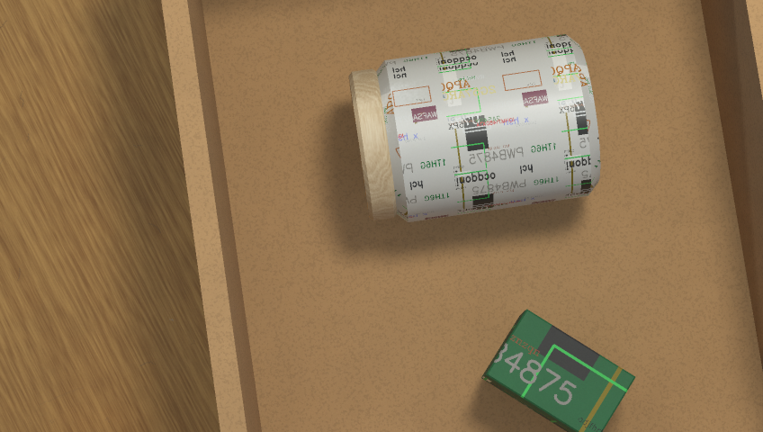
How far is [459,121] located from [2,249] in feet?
0.89

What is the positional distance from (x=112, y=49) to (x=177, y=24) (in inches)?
5.17

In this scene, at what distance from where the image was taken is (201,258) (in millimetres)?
981

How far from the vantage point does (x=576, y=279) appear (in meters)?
1.10

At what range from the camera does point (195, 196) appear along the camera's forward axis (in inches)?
38.74

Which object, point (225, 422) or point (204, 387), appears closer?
point (225, 422)

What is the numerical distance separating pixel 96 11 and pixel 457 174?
23.8 centimetres

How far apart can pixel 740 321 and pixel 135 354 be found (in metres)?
0.33

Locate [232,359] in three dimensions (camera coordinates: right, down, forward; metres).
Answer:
(-0.073, 0.070, 0.975)

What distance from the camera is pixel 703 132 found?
1.10 meters

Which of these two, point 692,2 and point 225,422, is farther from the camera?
point 692,2

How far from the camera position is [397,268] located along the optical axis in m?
1.10

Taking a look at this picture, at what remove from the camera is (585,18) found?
43.79 inches

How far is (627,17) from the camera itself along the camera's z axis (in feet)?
3.65

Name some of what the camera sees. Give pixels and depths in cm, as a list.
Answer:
- box (557, 375): 103.6 cm

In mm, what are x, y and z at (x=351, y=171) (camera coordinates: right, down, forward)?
(-17, -25, 1103)

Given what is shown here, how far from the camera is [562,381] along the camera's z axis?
1036mm

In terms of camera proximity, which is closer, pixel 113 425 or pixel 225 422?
pixel 225 422
